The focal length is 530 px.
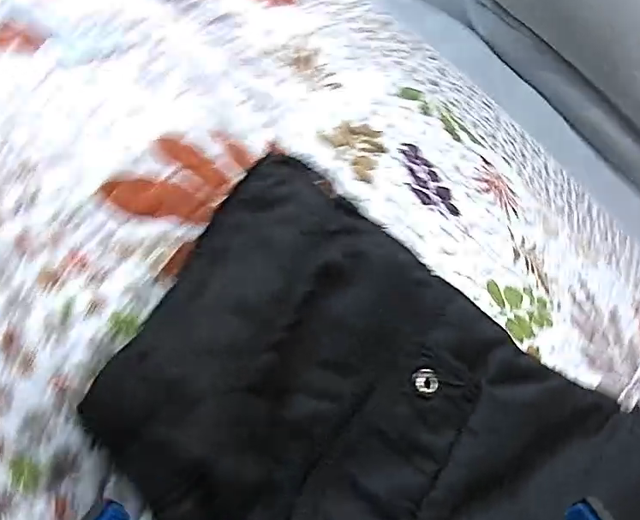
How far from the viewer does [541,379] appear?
9.41 inches

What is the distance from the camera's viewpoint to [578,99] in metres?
0.90

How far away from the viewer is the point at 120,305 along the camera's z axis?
0.20 metres

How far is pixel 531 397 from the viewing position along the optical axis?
0.23 meters

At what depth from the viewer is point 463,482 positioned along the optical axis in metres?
0.19

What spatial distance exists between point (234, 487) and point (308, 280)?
7.9cm

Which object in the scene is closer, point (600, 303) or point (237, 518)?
point (237, 518)

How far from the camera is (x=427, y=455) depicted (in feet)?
0.62

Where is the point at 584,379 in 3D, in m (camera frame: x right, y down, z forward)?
(0.231, 0.096, 0.408)

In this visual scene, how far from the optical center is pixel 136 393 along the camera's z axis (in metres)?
0.15

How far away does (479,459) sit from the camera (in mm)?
201

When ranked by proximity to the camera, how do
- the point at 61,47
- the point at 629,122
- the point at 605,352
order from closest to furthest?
the point at 61,47, the point at 605,352, the point at 629,122

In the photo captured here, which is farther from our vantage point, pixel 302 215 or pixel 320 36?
pixel 320 36

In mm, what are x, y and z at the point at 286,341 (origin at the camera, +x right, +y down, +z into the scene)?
(-12, 28, 181)

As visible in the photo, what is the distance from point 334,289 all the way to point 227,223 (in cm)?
4.8

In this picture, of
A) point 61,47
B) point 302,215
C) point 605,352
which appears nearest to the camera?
point 302,215

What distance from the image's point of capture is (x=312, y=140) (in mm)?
375

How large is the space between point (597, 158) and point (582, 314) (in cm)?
58.5

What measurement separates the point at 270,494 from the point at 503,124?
2.112ft

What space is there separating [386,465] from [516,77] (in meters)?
0.91

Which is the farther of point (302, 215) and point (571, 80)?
point (571, 80)

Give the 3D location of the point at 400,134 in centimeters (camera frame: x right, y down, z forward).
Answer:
(7.1, -11.5, 46.4)

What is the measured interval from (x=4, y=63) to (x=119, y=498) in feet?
0.84
